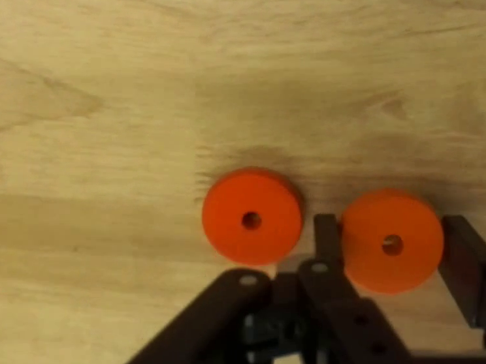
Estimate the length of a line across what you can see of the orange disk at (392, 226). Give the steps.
True size ≈ 3.6 cm
Endpoints: (391, 188), (394, 293)
Size in the image = sqrt((394 - 391)^2 + (293 - 188)^2) = 105 px
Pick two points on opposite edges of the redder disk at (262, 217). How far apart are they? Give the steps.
True size ≈ 3.6 cm
Endpoints: (202, 211), (303, 222)
Size in the image = sqrt((303 - 202)^2 + (222 - 211)^2) = 102 px
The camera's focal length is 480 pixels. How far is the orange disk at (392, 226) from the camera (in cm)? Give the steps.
Distance = focal length * true size / size in the image = 480 * 3.6 / 105 = 16.5 cm
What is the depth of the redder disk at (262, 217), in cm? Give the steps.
Distance = focal length * true size / size in the image = 480 * 3.6 / 102 = 16.9 cm
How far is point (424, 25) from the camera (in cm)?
15.9
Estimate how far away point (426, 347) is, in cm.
19.7
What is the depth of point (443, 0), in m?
0.156
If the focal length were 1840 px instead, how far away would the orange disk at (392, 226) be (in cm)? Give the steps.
Distance = focal length * true size / size in the image = 1840 * 3.6 / 105 = 63.1 cm
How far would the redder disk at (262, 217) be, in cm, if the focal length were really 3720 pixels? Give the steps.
Distance = focal length * true size / size in the image = 3720 * 3.6 / 102 = 131.3 cm
